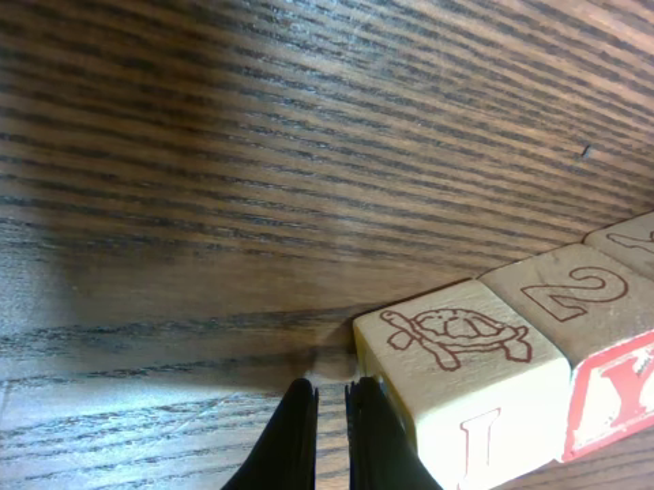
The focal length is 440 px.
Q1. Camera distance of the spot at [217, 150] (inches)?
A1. 2.8

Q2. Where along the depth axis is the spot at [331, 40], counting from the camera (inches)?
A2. 2.8

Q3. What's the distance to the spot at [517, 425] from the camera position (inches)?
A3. 3.2

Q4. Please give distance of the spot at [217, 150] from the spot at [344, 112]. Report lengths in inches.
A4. 0.9

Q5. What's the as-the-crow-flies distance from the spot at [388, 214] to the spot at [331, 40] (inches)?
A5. 1.3

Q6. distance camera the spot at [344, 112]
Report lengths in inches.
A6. 3.0

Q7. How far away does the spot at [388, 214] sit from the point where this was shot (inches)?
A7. 3.4

